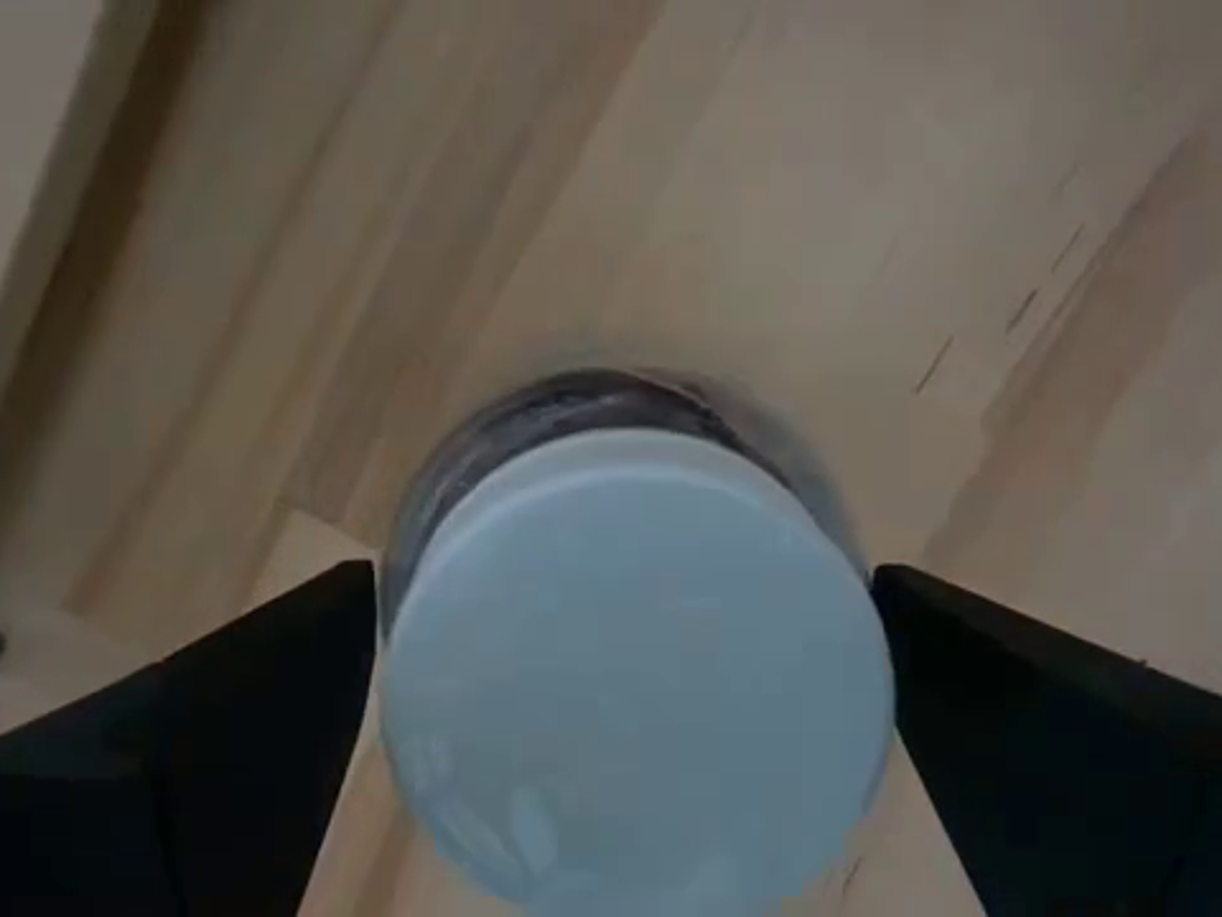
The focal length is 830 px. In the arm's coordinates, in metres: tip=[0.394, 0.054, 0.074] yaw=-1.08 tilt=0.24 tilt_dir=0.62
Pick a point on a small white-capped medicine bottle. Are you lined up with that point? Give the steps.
Small white-capped medicine bottle: pixel (619, 668)
Going straight down, the gripper lands at: (639, 609)
Error right in the image ~ -0.004 m
Error up in the image ~ 0.002 m
Image right, in the arm's axes = (cos(yaw), sin(yaw)) = (cos(-1.08), sin(-1.08)) = (0.471, -0.882)
Image up, in the arm's axes = (-sin(yaw), cos(yaw)) = (0.882, 0.471)
Move = error right * image right + error up * image up = -0.004 * (0.471, -0.882) + 0.002 * (0.882, 0.471) = (0.000, 0.004) m
Target = tip + move = (0.394, 0.054) + (0.000, 0.004) = (0.394, 0.058) m
Distance to move = sqrt(0.000**2 + 0.004**2) = 0.004 m
Lined up (within 0.02 m)? 0.004 < 0.02, so yes
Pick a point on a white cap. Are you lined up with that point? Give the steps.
White cap: pixel (411, 689)
Going straight down, the gripper lands at: (639, 609)
Error right in the image ~ -0.025 m
Error up in the image ~ 0.001 m
Image right, in the arm's axes = (cos(yaw), sin(yaw)) = (cos(-1.08), sin(-1.08)) = (0.471, -0.882)
Image up, in the arm's axes = (-sin(yaw), cos(yaw)) = (0.882, 0.471)
Move = error right * image right + error up * image up = -0.025 * (0.471, -0.882) + 0.001 * (0.882, 0.471) = (-0.011, 0.023) m
Target = tip + move = (0.394, 0.054) + (-0.011, 0.023) = (0.383, 0.077) m
Distance to move = sqrt((-0.011)**2 + 0.023**2) = 0.025 m
Lined up (within 0.02 m)? 0.025 >= 0.02, so no
